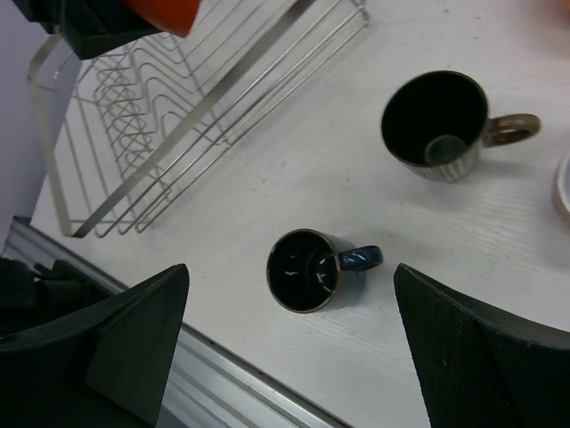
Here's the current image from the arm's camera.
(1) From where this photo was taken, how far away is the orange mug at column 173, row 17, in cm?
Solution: 24.5 centimetres
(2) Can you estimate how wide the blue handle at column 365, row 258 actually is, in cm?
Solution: 1.6 centimetres
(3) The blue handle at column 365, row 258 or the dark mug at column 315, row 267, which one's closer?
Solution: The blue handle
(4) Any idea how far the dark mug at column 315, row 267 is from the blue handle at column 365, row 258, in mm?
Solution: 81 millimetres
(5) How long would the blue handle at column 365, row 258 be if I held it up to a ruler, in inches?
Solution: 1.2 inches
